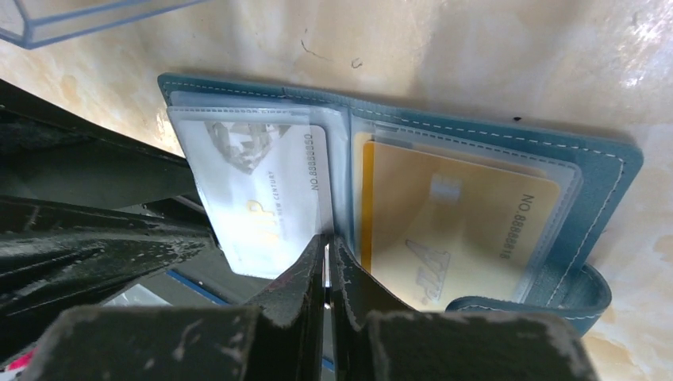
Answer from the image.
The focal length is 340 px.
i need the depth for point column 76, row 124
The camera is 4.4 in from point column 76, row 124.
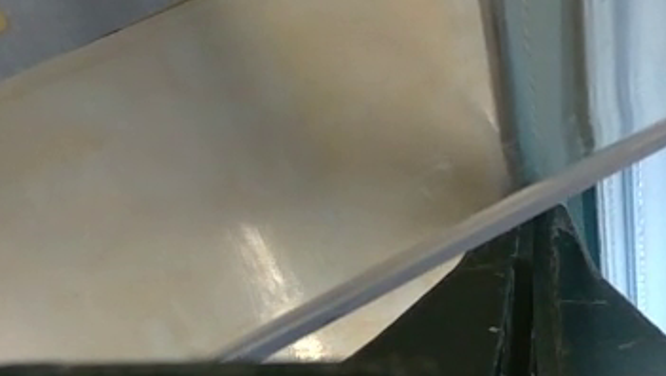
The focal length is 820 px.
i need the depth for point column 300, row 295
The camera is 5.7 in from point column 300, row 295.
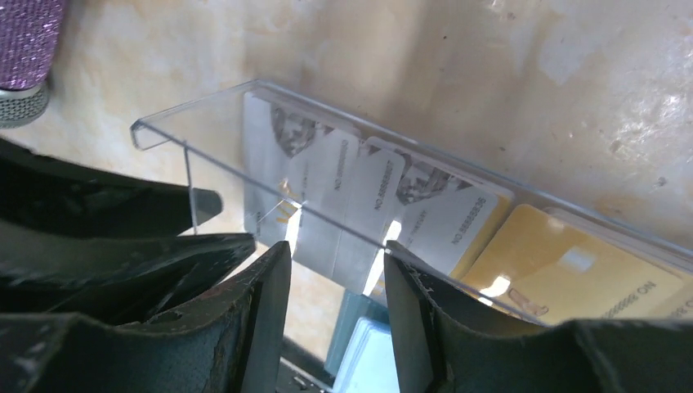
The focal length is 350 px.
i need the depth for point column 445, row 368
The camera is 2.5 in from point column 445, row 368.
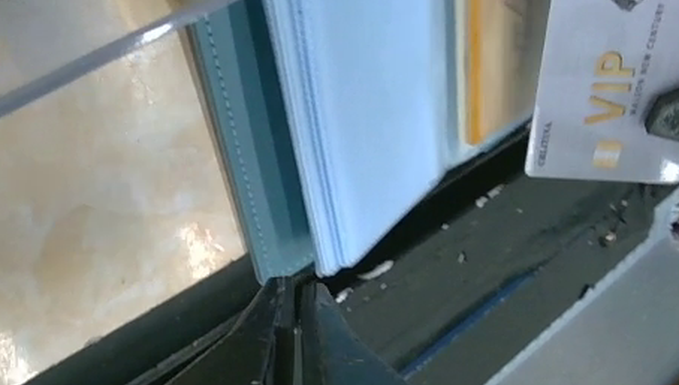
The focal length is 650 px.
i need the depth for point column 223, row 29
The camera is 6.4 in from point column 223, row 29.
